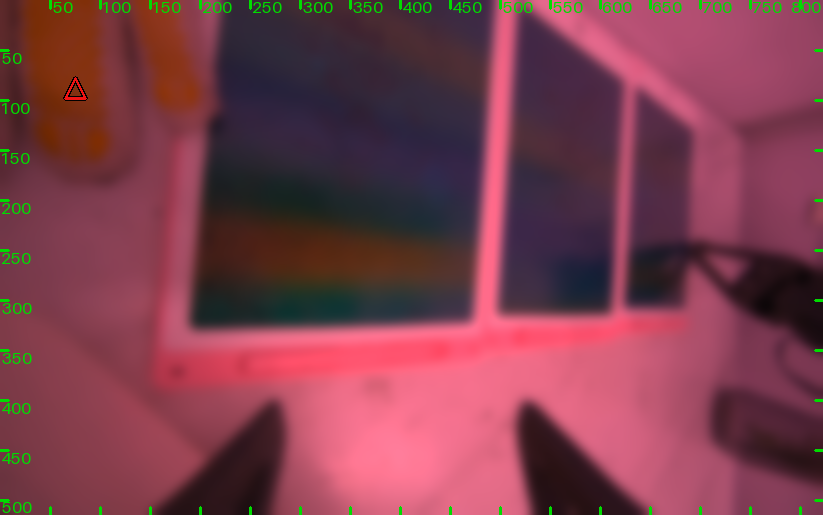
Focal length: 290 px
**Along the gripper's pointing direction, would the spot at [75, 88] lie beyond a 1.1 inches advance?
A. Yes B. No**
A. Yes

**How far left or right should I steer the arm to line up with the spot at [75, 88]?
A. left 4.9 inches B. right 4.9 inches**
A. left 4.9 inches

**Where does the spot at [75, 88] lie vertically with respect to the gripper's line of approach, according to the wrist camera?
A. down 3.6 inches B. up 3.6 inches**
B. up 3.6 inches

